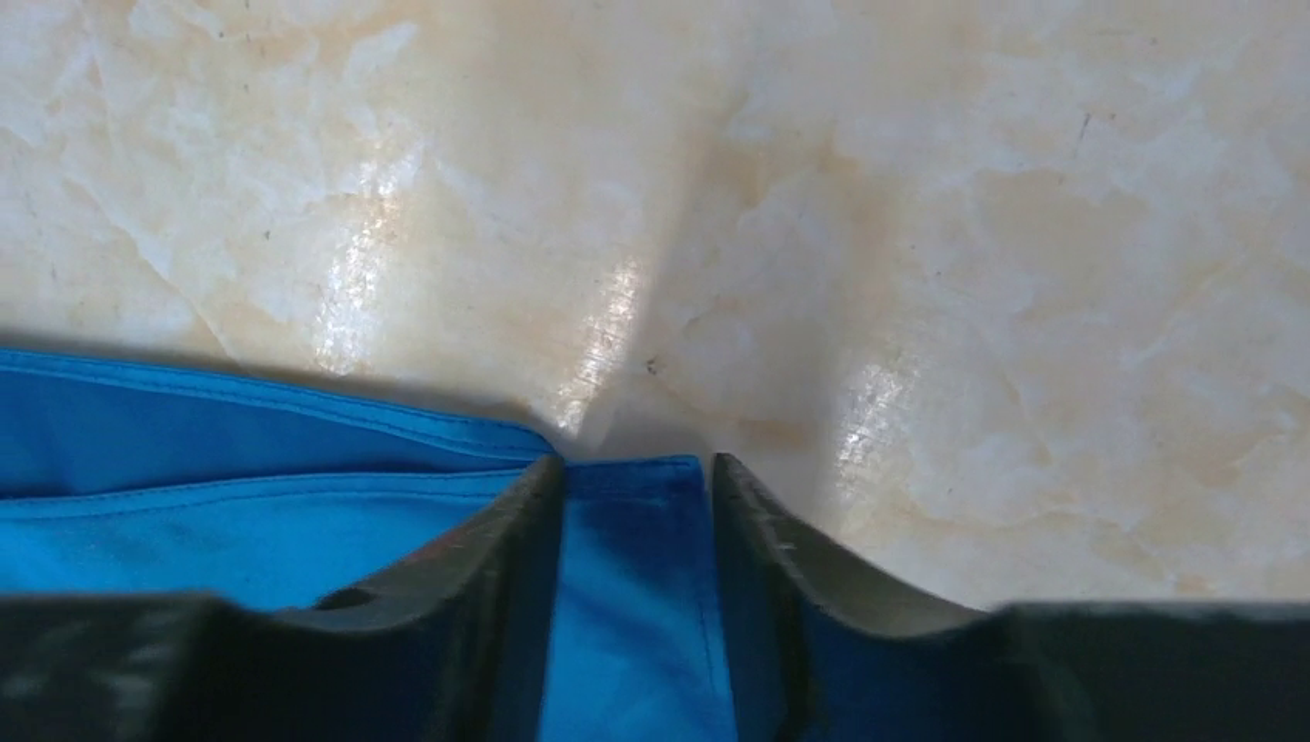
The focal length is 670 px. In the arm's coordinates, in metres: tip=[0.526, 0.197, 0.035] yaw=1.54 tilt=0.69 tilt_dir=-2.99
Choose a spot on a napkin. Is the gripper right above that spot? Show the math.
Napkin: at (234, 512)
Spot straight below the gripper: (642, 458)
Error right in the image ≈ -0.110 m
Error up in the image ≈ -0.022 m
Image right, in the arm's axes = (cos(yaw), sin(yaw)) = (cos(1.54), sin(1.54)) = (0.031, 1.000)
Image up, in the arm's axes = (-sin(yaw), cos(yaw)) = (-1.000, 0.031)
Move = error right * image right + error up * image up = -0.110 * (0.031, 1.000) + (-0.022) * (-1.000, 0.031) = (0.019, -0.111) m
New position = tip + move = (0.526, 0.197) + (0.019, -0.111) = (0.545, 0.086) m
Length of the move = sqrt(0.019^2 + (-0.111)^2) = 0.113 m
Lined up (within 0.02 m)? 0.113 >= 0.02, so no
